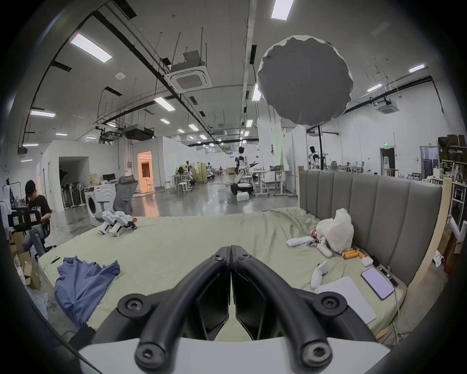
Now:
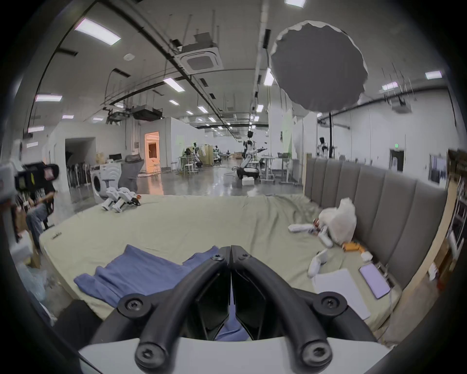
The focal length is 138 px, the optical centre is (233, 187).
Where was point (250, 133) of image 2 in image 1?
[241, 148]
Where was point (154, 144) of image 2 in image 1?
[147, 163]
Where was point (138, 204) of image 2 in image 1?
[134, 227]
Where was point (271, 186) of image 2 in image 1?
[266, 199]
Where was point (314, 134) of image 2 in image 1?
[304, 144]
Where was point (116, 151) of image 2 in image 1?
[109, 171]
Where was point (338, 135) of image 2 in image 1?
[327, 142]
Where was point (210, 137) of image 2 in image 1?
[202, 154]
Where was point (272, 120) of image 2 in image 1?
[262, 134]
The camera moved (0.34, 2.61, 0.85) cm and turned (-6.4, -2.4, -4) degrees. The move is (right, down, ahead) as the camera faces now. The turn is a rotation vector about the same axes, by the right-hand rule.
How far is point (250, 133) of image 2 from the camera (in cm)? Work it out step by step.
In image 1: (241, 148)
Lens distortion: small
Corrected for the turn = (241, 148) rotated by (6.4, 2.4, 4) degrees = (251, 131)
Shift in y = 131 - 133 = -2 px, too small to triangulate
Depth ~ 417.1 cm
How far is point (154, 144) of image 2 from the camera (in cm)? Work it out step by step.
In image 1: (147, 163)
Lens distortion: too large to triangulate
Depth ~ 672.0 cm
